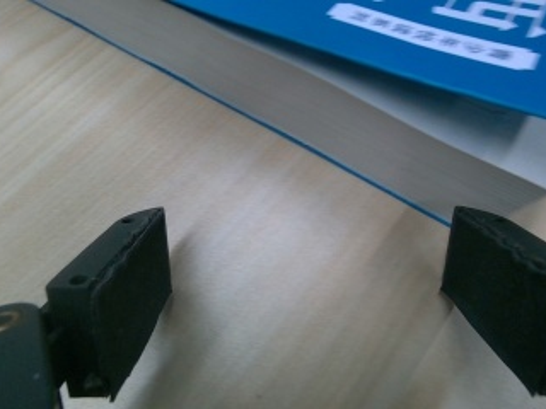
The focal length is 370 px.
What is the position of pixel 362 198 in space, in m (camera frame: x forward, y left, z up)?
(0.118, -0.028, 0.002)

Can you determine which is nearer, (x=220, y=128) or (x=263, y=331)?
(x=263, y=331)

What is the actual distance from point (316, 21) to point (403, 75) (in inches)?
1.13

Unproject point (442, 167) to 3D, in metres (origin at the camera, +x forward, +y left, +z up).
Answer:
(0.099, -0.045, 0.010)

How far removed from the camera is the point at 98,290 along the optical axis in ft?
0.20

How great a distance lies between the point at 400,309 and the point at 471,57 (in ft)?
0.22

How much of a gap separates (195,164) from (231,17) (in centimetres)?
4.6

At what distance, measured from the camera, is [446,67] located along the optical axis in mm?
82

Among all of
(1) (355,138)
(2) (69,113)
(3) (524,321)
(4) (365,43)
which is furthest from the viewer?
(2) (69,113)

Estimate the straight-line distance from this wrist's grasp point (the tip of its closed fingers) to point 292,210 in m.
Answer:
0.007

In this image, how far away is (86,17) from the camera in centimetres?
14.2

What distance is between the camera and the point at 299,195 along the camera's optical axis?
0.388 feet

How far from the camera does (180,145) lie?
12.5 centimetres

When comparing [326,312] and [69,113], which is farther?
[69,113]

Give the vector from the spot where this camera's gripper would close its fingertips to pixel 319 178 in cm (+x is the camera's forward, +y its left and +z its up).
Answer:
(0.7, -0.6, 1.6)

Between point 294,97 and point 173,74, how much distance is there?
0.172 ft

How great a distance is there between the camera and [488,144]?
90 mm

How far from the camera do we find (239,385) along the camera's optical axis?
0.318 feet

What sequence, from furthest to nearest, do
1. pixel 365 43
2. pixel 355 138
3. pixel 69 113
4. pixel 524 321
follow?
pixel 69 113
pixel 355 138
pixel 365 43
pixel 524 321

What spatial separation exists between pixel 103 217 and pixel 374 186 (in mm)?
86

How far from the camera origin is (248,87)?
119mm

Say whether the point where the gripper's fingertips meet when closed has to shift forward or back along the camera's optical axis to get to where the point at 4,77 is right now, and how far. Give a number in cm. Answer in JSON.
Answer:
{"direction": "forward", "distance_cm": 2.2}

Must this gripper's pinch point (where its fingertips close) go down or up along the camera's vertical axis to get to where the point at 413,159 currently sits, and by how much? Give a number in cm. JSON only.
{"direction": "up", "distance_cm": 2.0}

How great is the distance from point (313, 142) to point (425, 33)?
0.151 ft

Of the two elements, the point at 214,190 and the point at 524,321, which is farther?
the point at 214,190

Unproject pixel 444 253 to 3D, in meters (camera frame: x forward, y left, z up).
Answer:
(0.111, -0.051, -0.015)

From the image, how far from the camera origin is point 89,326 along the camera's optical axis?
0.197ft
